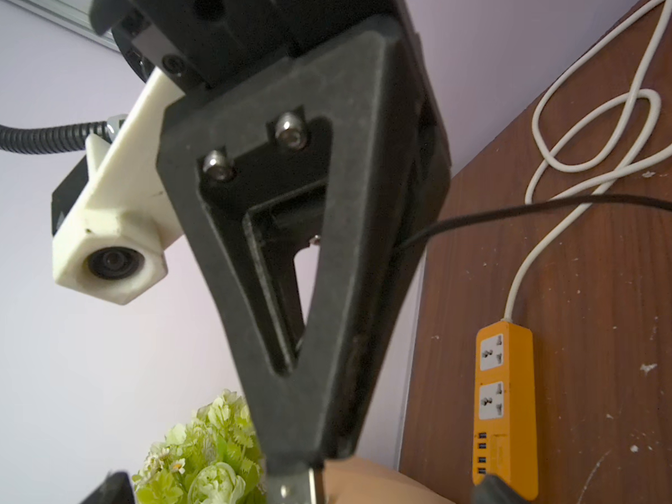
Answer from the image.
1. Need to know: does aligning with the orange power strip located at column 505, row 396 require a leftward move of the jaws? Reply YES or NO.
NO
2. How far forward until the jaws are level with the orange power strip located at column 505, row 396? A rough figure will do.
21 cm
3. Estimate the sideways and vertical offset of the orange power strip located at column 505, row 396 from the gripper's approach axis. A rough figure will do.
right: 20 cm, then down: 18 cm
